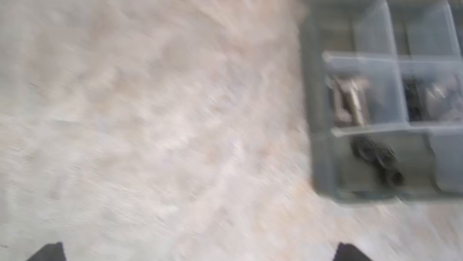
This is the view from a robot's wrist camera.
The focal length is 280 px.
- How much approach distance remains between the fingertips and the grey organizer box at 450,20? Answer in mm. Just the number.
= 242
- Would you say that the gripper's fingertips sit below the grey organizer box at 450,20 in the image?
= yes
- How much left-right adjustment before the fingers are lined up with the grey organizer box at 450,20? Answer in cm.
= 27.6 right
